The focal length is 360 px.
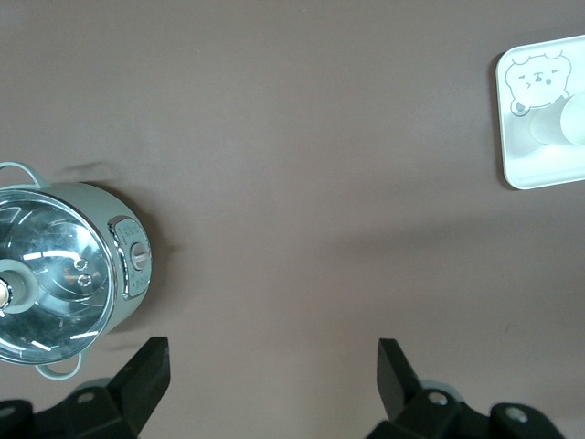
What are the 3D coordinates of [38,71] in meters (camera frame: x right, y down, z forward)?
(-0.409, -0.241, 0.559)

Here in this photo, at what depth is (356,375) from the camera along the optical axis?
62.7cm

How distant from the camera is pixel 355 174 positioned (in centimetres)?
57.9

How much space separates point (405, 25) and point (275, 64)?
0.211 m

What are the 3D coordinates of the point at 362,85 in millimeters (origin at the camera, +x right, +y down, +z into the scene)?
(106, -219, 560)

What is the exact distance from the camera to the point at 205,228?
1.946ft

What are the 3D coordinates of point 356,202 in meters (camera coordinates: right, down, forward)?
(0.101, -0.034, 0.586)

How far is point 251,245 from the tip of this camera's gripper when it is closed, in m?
0.437

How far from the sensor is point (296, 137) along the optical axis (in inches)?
22.50

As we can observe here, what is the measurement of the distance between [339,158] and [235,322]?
331 millimetres

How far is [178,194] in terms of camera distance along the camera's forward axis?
1.921 ft

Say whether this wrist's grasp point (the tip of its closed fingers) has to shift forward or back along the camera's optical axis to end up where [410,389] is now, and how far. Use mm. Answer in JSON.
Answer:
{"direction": "back", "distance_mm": 50}

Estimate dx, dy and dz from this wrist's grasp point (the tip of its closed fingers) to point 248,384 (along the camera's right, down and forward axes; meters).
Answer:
(-0.074, 0.226, 0.467)

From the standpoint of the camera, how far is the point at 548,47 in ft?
1.791

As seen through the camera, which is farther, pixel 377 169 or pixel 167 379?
pixel 377 169

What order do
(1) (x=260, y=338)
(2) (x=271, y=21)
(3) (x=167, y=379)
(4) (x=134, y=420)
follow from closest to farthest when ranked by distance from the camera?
1. (4) (x=134, y=420)
2. (3) (x=167, y=379)
3. (2) (x=271, y=21)
4. (1) (x=260, y=338)

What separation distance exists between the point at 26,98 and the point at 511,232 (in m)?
0.824

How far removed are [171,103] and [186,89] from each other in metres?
0.034

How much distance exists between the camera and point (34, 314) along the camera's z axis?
1.667ft

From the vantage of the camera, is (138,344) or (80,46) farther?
(138,344)

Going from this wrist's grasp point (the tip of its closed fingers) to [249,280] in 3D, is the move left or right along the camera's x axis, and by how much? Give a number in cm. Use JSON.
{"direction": "left", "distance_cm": 6.7}

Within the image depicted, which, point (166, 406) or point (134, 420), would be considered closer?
point (134, 420)

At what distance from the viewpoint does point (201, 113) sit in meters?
0.567

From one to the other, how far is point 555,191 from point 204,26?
2.057 ft

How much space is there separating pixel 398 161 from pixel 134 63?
0.450 meters

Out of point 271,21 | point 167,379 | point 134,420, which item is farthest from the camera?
point 271,21

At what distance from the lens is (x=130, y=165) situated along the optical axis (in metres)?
0.579
